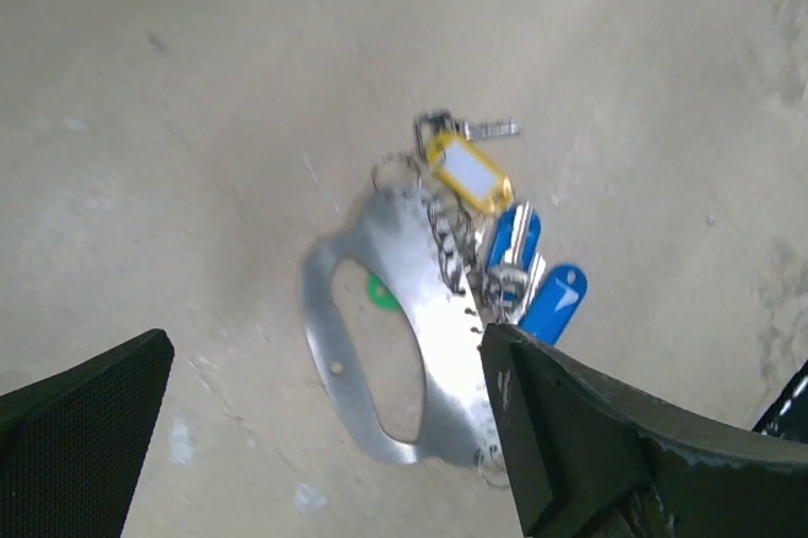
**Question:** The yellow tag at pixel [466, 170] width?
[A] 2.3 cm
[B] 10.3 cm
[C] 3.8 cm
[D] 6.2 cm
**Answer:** A

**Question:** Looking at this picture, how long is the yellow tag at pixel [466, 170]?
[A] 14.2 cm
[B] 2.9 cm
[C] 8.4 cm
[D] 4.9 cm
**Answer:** D

